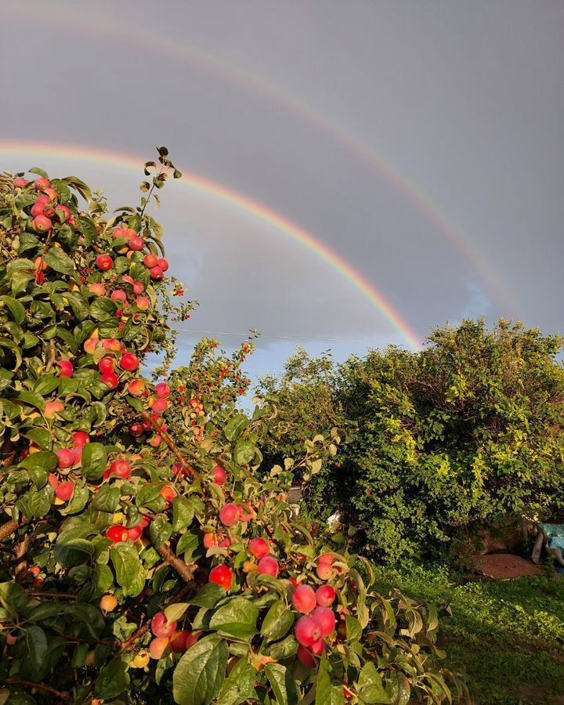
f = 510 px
Q: Let me know the depth of the green leaf at column 236, row 619. In mm, please. Tell me briefly.
A: It's 793 millimeters away.
